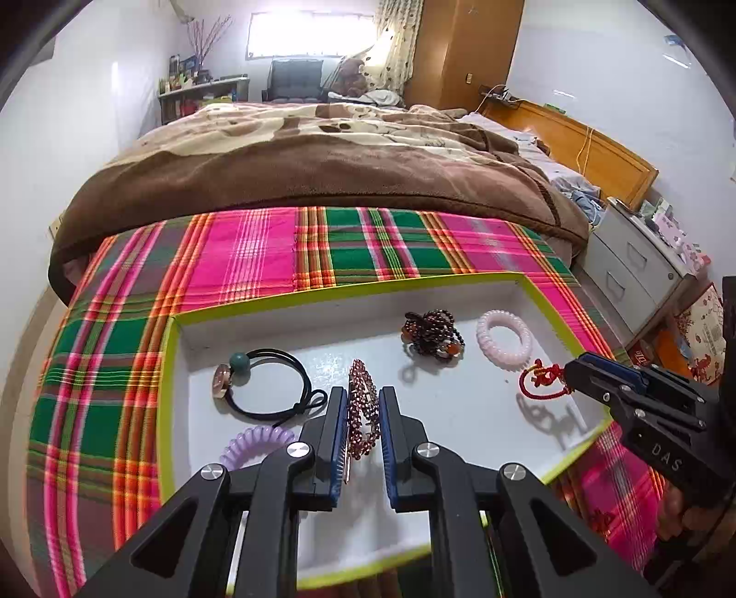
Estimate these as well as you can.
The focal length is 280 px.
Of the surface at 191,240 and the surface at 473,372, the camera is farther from the surface at 191,240.
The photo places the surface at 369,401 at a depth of 13cm.
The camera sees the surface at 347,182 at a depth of 56cm.
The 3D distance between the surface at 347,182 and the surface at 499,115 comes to 183cm.
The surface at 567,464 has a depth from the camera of 11cm.
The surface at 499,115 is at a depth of 147cm.
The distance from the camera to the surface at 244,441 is 13cm.
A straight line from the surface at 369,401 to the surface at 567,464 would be 12cm long.
